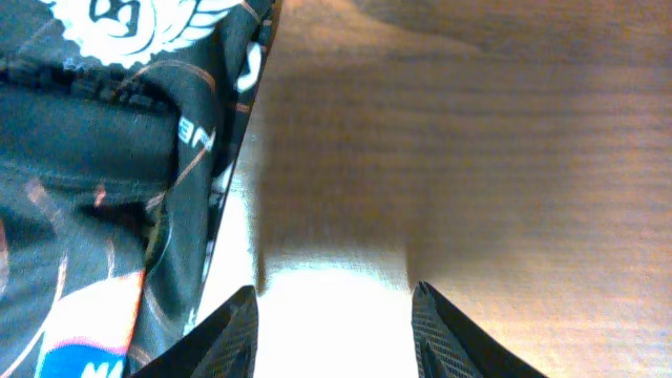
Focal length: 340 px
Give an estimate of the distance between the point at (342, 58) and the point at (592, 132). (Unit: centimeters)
7.2 cm

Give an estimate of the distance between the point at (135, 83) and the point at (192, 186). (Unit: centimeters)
2.8 cm

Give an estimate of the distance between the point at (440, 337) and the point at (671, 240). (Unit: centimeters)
8.9 cm

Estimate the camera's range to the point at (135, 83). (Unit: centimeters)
8.2 cm

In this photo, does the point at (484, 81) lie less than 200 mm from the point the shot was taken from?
yes

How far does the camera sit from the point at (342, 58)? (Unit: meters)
0.088 m

